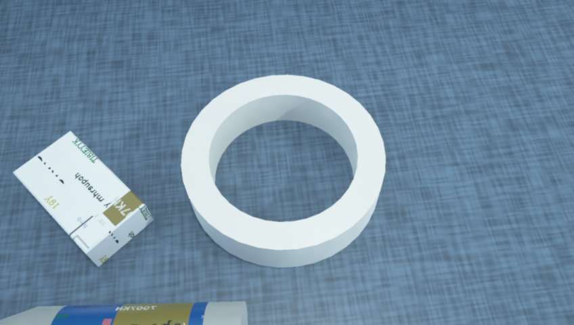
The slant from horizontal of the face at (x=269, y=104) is 90 deg.
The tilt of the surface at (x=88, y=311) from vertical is 44 deg.
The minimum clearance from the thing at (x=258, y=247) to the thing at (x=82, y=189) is 21 mm.
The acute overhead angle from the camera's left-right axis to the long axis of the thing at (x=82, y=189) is 44 deg.
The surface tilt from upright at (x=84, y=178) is 90 deg.
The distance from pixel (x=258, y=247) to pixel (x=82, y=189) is 96 mm.
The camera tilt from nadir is 31 deg.
